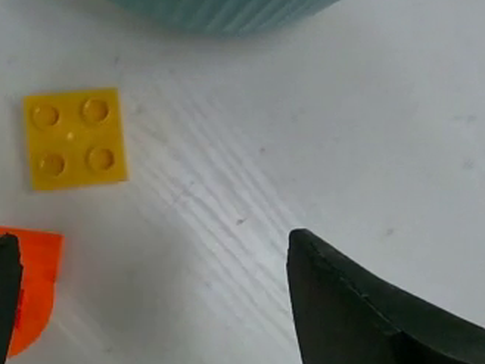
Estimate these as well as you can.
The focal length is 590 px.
1. Could the gripper sweep through the whole left half of the photo and hit the yellow lego at (74, 128)? Return JSON.
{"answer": "yes"}
2. Suppose a robot drags the yellow lego at (74, 128) a little to the left. Relative to the image, is that away from the centre or toward the centre? Return JSON.
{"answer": "away from the centre"}
